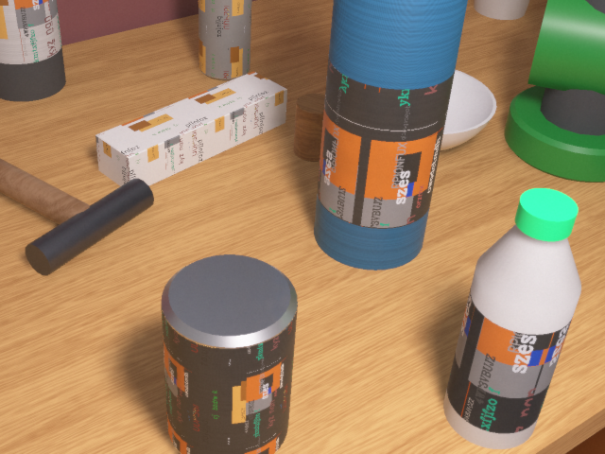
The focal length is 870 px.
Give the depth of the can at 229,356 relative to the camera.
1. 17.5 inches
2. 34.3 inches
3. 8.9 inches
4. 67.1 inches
1.
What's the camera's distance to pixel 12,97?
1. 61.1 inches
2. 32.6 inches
2.
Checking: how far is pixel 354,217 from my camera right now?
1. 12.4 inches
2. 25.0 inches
2.
